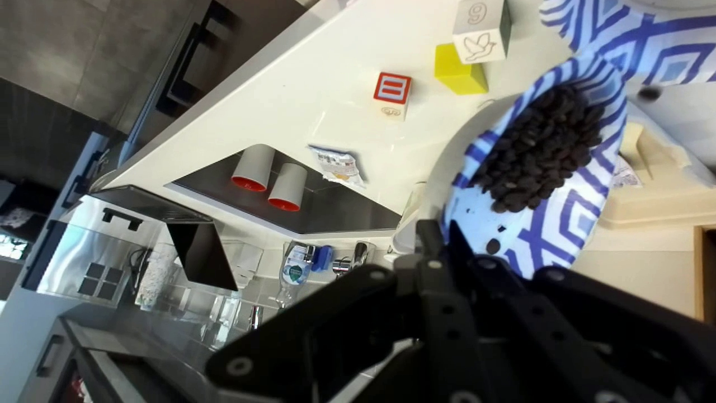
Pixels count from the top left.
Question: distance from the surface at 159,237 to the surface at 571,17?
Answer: Roughly 243.4 centimeters

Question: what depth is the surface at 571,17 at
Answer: Roughly 22.9 centimeters

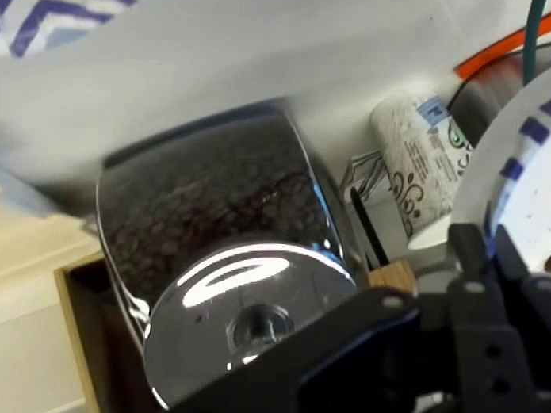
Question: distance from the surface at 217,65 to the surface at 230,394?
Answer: Roughly 28.3 centimeters

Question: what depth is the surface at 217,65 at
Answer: Roughly 35.3 centimeters

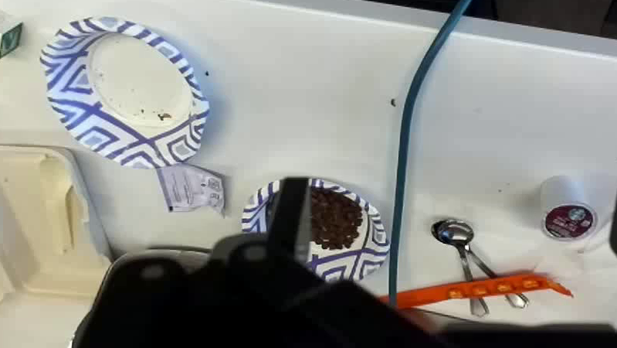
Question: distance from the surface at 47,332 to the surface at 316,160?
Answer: Roughly 50.2 centimeters

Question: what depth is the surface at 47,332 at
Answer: Roughly 82.0 centimeters

